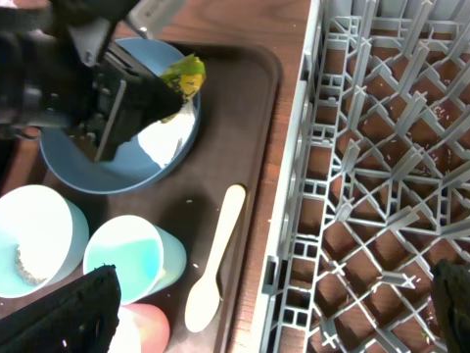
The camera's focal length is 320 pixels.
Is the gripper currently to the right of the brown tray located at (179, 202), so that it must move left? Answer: yes
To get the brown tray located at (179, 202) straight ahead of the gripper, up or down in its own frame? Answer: down
